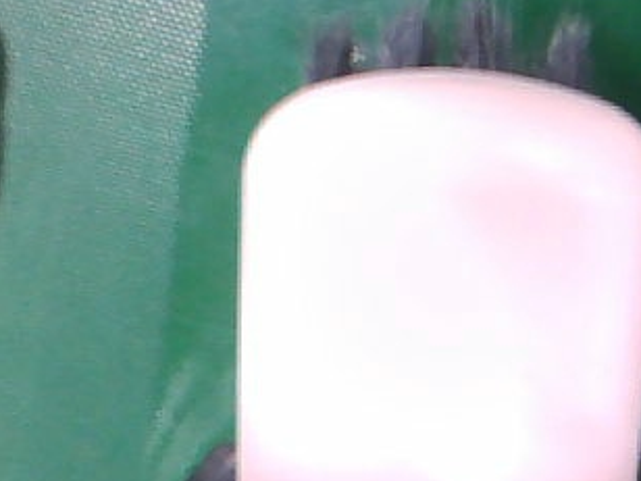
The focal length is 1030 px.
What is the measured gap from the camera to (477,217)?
9.5 centimetres

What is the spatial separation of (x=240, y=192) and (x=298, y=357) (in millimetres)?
95

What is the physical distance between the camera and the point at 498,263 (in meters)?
0.096

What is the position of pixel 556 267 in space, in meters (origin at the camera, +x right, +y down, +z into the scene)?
(0.022, 0.003, 0.095)

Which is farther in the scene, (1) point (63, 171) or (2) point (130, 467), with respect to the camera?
(2) point (130, 467)

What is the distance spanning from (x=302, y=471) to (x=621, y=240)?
3.8 cm

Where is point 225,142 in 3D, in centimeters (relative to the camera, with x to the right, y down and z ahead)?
(-1.7, -1.8, 19.0)

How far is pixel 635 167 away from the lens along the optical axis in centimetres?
9.7

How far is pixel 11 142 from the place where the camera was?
0.658ft

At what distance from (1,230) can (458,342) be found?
134 mm

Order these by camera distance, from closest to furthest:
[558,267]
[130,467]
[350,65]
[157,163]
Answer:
[558,267]
[350,65]
[157,163]
[130,467]

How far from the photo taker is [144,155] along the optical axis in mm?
195

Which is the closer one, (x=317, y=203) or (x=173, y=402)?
(x=317, y=203)

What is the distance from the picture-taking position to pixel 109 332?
210mm

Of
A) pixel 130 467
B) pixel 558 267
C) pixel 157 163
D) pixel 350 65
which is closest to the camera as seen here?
pixel 558 267

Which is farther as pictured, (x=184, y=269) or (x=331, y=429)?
(x=184, y=269)

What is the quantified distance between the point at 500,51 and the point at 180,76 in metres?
0.058

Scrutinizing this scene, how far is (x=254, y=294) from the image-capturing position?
0.104 meters

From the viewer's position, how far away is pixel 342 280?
0.320 ft

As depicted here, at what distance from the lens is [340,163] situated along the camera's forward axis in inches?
3.81

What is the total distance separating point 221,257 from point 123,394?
0.039 metres

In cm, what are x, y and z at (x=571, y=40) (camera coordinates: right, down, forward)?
(4.1, -3.3, 16.7)
